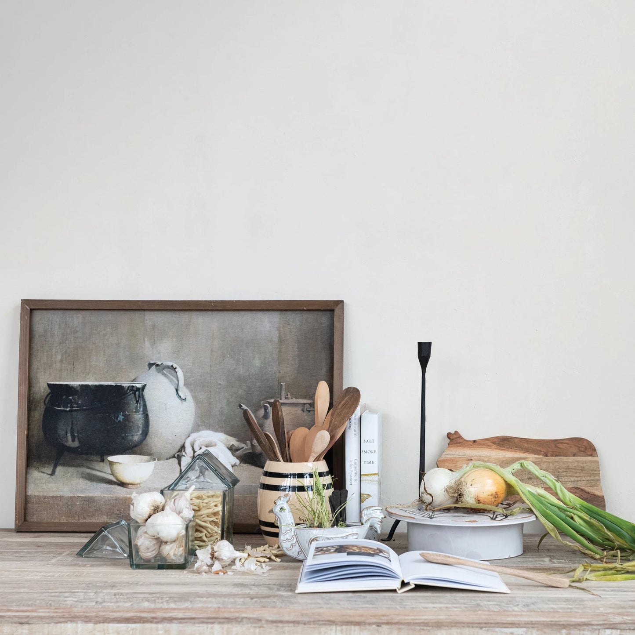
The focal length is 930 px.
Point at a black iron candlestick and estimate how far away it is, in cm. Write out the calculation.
Position in the image: (423, 362)
Edges: (391, 539), (429, 342)
Span in pixels = sqrt((429 - 391)**2 + (539 - 342)**2) = 201 px
Actual span ~ 45.4 cm
Distance = focal length * actual span / span in pixels = 930 * 45.4 / 201 = 210.1 cm
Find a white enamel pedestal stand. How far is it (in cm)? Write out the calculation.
Position in the image: (463, 532)
Edges: (386, 513), (522, 538)
Span in pixels = sqrt((522 - 386)**2 + (538 - 513)**2) = 138 px
Actual span ~ 27.8 cm
Distance = focal length * actual span / span in pixels = 930 * 27.8 / 138 = 187.3 cm
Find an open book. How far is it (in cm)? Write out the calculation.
Position in the image: (385, 570)
Edges: (302, 564), (503, 582)
Span in pixels = sqrt((503 - 302)**2 + (582 - 564)**2) = 202 px
Actual span ~ 36.4 cm
Distance = focal length * actual span / span in pixels = 930 * 36.4 / 202 = 167.6 cm
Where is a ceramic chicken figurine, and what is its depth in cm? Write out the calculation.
Position in the image: (308, 535)
Edges: (279, 529), (381, 527)
Span in pixels = sqrt((381 - 279)**2 + (529 - 527)**2) = 102 px
Actual span ~ 20.2 cm
Distance = focal length * actual span / span in pixels = 930 * 20.2 / 102 = 184.2 cm
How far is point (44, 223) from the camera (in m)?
2.288
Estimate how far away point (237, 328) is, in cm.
221.2
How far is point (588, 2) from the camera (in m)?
2.234
